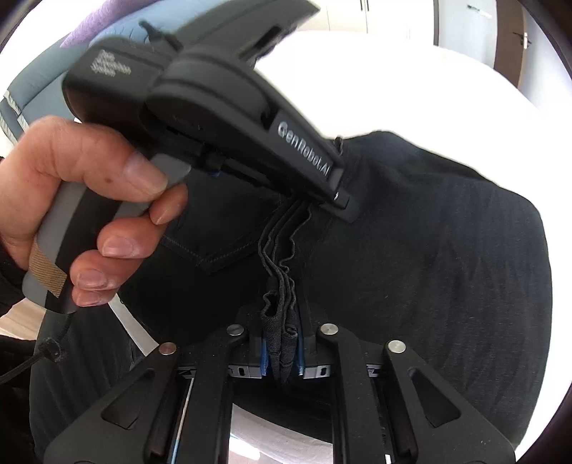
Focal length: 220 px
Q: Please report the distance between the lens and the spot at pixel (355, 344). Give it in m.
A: 0.074 m.
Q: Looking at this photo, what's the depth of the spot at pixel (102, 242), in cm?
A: 7.0 cm.
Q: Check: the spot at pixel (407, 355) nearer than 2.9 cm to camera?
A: No.
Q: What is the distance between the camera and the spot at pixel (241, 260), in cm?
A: 16.5 cm.
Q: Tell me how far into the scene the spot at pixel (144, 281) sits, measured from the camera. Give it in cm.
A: 17.9 cm.
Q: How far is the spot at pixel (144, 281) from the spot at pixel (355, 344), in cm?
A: 19.1 cm.
